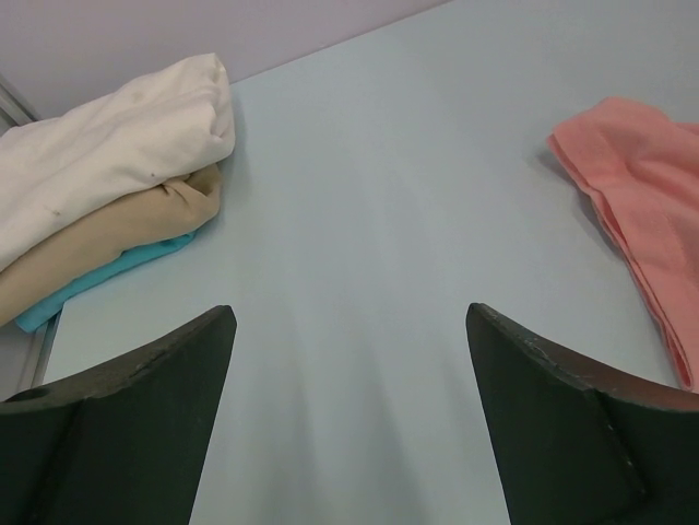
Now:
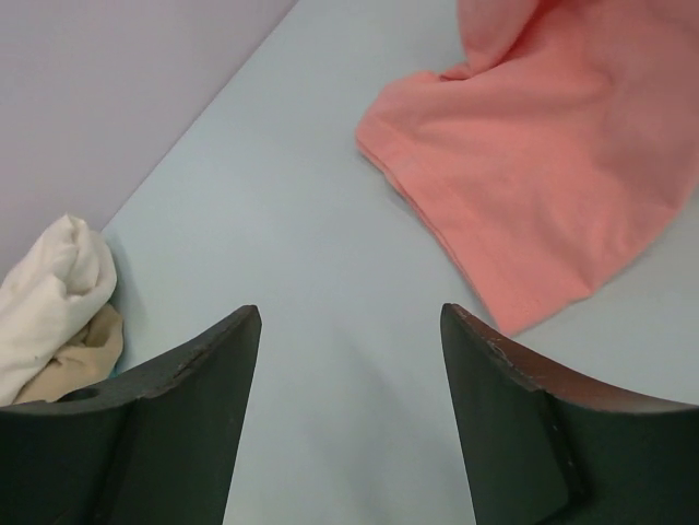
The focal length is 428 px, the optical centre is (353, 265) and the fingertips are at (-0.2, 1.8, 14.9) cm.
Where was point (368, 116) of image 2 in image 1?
[582, 119]
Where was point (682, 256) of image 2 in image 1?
out of view
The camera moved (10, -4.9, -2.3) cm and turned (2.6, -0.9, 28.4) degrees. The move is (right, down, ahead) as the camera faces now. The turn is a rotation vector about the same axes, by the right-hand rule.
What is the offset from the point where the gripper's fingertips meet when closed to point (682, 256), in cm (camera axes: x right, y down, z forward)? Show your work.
Match in image 1: out of view, so can't triangulate
Estimated depth ≈ 20.2 cm
Right of the camera ≈ 15.7 cm
Down from the camera ≈ -0.4 cm
Offset = (right, down, depth) - fingertips = (15.7, -0.4, 20.2) - (-0.2, 1.8, 14.9) = (15.9, -2.2, 5.3) cm
If I closed now, would that point be between the fingertips? no
